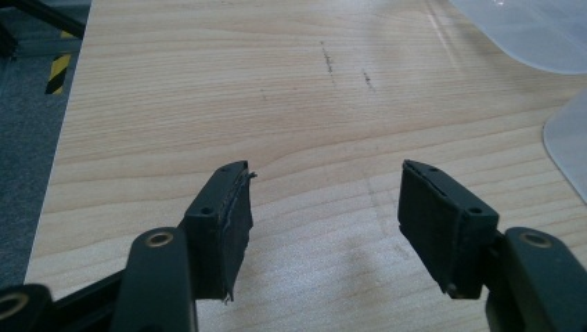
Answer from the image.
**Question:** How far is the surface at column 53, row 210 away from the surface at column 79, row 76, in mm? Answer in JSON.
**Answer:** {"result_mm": 86}

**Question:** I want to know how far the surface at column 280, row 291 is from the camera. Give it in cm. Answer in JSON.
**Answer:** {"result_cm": 12.3}

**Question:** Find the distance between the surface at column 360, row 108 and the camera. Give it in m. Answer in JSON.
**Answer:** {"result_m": 0.176}

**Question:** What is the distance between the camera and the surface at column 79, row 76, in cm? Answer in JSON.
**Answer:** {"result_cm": 17.5}

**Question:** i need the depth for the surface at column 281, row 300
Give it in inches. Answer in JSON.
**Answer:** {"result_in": 4.8}

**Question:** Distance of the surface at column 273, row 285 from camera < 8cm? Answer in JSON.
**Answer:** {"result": false}

